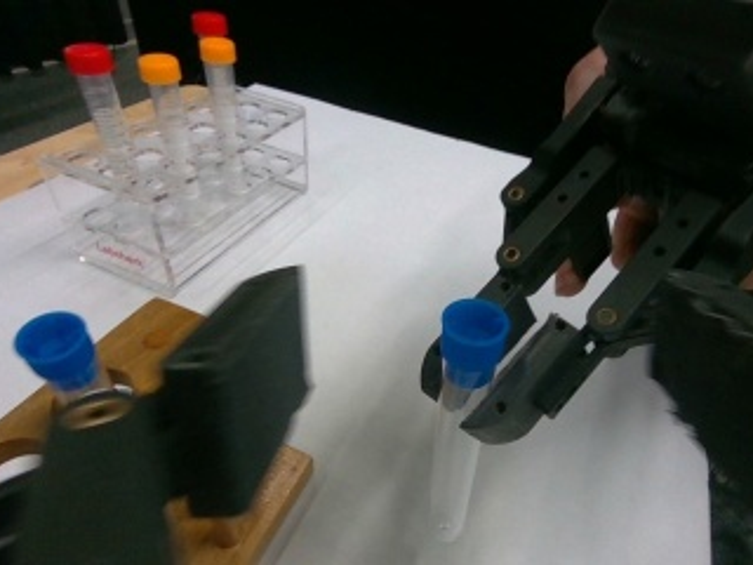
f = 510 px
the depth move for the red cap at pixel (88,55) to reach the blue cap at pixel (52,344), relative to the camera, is closer
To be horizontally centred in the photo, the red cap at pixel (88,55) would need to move right.
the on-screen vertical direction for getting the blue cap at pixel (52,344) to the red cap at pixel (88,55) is up
